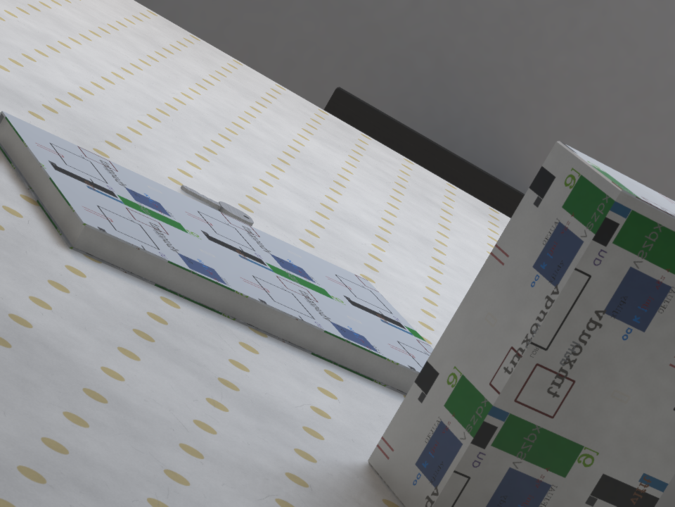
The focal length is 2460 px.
Depth comparison between the book near x=214, y=258 and the key near x=221, y=206: which is farther?
=> key
Could you figure out which of the spot at pixel x=671, y=163 and the spot at pixel x=354, y=454 is farther away?
=> spot at pixel x=671, y=163
What's farther from the viewpoint: the spot at pixel x=156, y=232 or the spot at pixel x=476, y=392?
=> spot at pixel x=156, y=232
Is it the case that the spot at pixel x=221, y=188 is closer to the camera than the spot at pixel x=471, y=358?
=> No.
Checking: how far is the spot at pixel x=94, y=164 from my camera right now, in inches? Number only.
=> 49.3
